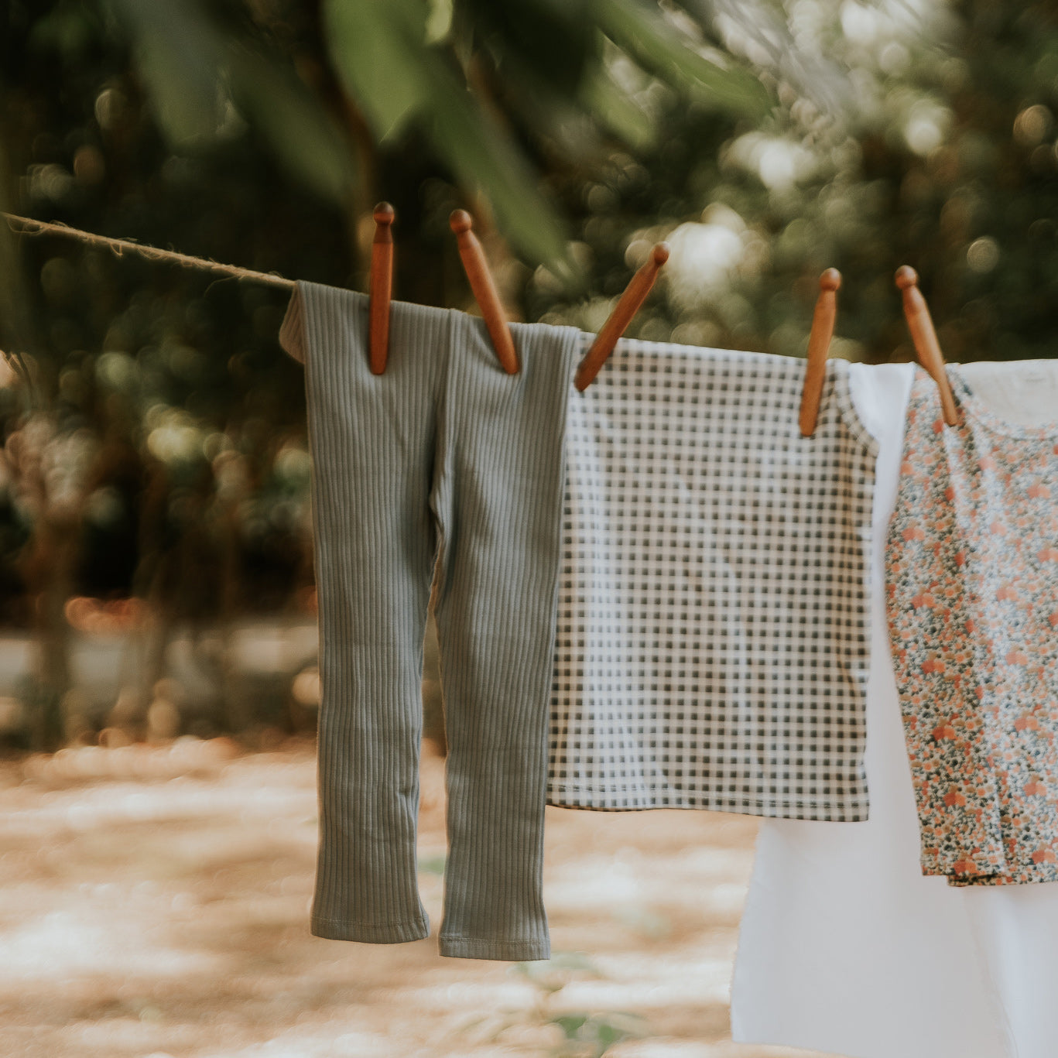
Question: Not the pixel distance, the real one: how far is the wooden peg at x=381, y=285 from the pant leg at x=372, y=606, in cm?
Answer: 19.8 cm.

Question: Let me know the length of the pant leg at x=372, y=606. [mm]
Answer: 398 mm.

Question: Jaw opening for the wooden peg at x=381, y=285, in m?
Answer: 0.013 m.

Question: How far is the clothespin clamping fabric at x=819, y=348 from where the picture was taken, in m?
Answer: 1.030 m.

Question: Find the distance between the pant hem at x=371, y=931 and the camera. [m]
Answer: 0.974 m.

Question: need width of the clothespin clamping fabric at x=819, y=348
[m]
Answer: 0.012 m.

